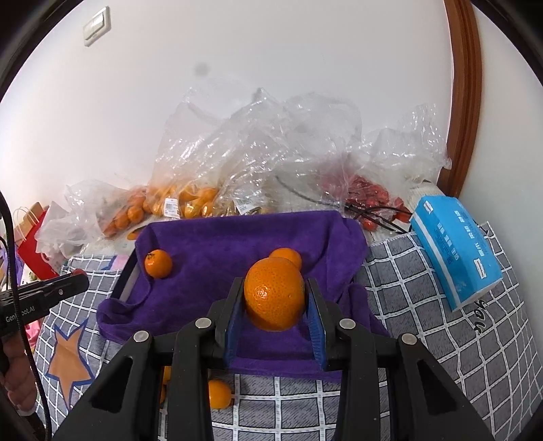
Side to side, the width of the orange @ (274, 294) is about 3.0 centimetres.
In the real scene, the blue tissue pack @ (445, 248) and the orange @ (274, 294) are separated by 23.3 centimetres, point to point.
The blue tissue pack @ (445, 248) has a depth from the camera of 19.5 centimetres.
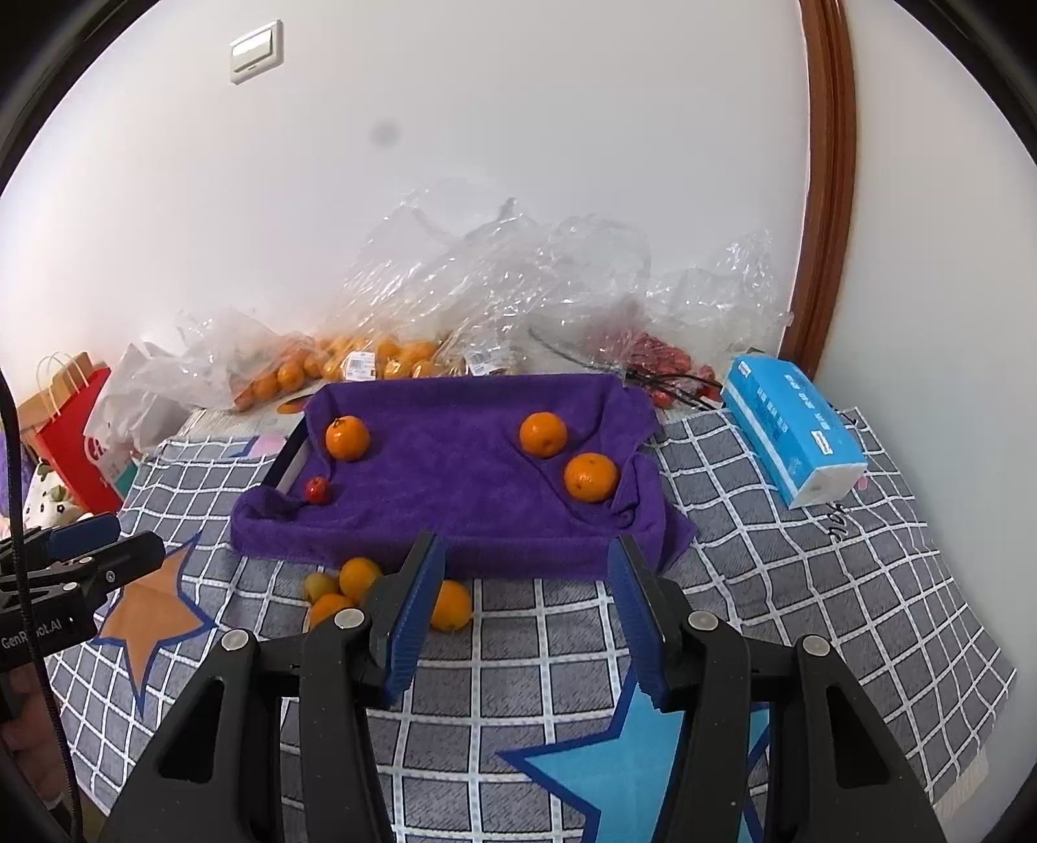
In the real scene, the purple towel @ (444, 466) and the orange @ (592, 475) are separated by 12.9 centimetres, point to point.
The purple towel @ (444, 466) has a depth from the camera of 34.4 centimetres.
